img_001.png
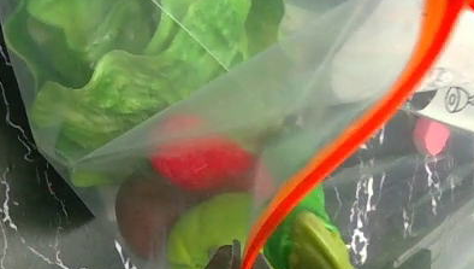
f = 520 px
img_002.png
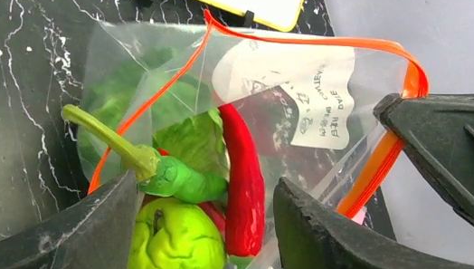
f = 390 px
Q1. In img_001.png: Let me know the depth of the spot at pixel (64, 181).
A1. around 303 millimetres

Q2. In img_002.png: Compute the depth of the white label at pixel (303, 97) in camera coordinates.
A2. around 205 millimetres

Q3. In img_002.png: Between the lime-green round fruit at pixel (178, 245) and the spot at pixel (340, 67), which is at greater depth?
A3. the lime-green round fruit at pixel (178, 245)

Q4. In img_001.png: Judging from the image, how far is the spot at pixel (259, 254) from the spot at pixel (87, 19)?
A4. around 100 millimetres

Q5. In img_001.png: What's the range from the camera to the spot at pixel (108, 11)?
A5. around 178 millimetres

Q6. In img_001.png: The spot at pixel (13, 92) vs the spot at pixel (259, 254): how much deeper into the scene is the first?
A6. around 151 millimetres

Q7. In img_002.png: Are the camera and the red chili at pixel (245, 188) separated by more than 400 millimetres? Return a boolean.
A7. false

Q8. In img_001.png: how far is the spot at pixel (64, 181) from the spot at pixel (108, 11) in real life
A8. around 154 millimetres

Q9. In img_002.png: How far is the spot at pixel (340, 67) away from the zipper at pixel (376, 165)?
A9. around 50 millimetres

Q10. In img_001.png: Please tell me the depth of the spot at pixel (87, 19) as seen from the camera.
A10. around 179 millimetres

